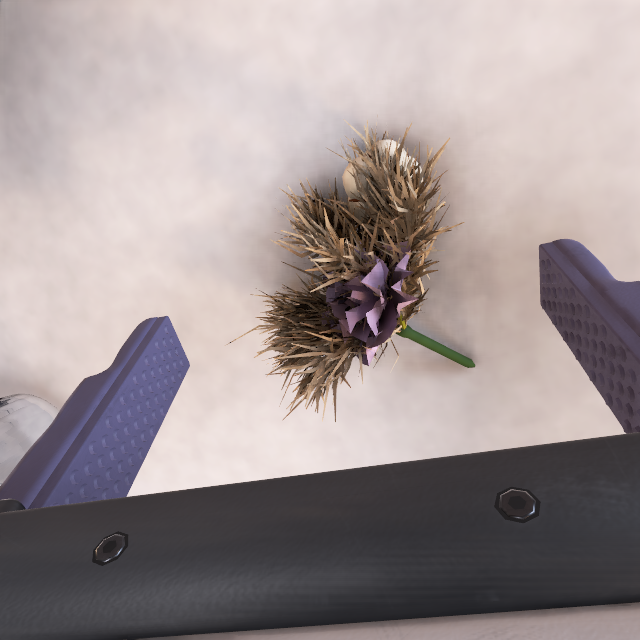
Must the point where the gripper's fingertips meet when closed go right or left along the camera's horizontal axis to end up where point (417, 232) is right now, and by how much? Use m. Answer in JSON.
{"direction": "right", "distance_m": 0.025}

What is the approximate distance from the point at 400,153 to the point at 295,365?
0.288ft

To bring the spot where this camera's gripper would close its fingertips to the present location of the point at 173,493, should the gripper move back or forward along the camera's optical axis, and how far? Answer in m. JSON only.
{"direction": "back", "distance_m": 0.082}

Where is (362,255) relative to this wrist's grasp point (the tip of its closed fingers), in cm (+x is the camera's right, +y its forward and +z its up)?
(0.7, 3.2, 2.1)

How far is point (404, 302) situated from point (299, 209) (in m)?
0.061

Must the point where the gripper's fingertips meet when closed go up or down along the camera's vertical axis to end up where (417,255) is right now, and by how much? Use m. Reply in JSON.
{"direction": "up", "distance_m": 0.021}

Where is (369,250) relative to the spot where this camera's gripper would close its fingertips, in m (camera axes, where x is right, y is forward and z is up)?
(0.010, 0.034, 0.023)

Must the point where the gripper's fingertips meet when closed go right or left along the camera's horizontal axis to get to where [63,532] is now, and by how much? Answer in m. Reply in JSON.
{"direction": "left", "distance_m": 0.044}

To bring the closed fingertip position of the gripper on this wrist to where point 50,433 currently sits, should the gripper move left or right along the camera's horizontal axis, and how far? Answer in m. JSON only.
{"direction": "left", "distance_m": 0.070}

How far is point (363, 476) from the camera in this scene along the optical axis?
2.54 inches

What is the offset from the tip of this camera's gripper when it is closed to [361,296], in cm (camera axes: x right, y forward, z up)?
(0.7, 3.1, 0.6)

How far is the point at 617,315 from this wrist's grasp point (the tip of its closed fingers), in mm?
73

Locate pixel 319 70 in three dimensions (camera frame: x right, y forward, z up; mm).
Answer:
(0, 214, 107)

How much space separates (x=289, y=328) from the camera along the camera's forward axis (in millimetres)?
216

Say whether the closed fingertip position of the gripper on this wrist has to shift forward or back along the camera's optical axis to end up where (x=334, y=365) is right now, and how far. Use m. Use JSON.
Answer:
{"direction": "forward", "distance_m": 0.037}

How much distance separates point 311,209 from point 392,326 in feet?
0.186

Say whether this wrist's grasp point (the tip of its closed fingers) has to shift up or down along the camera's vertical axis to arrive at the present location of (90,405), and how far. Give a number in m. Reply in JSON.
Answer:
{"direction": "down", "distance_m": 0.024}

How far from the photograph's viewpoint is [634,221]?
0.206 m

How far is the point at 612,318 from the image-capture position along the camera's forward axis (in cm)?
10.2

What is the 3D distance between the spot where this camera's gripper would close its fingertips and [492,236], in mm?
102
